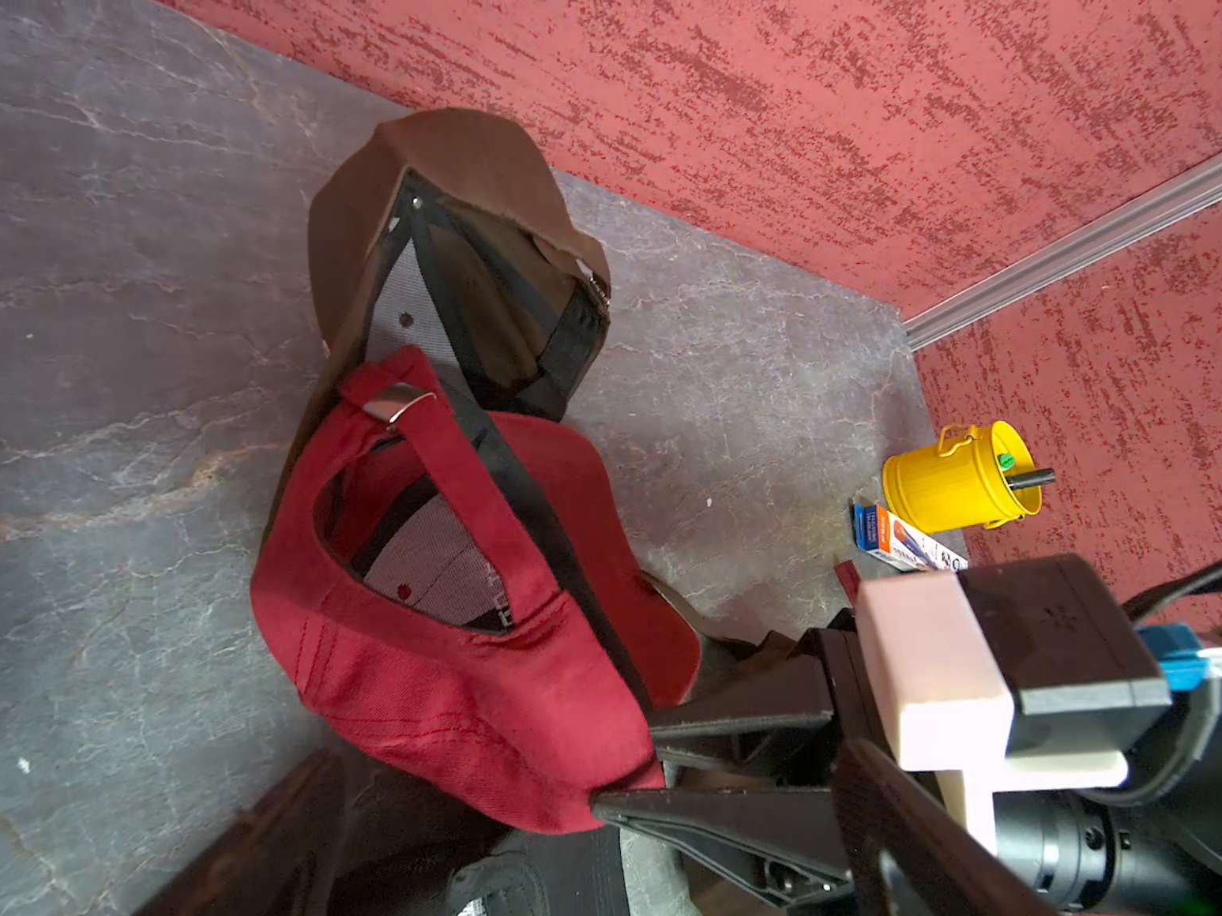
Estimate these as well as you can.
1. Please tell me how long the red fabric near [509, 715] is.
About 15.4 cm
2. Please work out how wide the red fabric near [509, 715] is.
About 9.4 cm
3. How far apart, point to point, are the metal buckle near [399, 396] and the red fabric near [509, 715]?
About 10.8 cm
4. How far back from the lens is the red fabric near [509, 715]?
About 16.4 cm
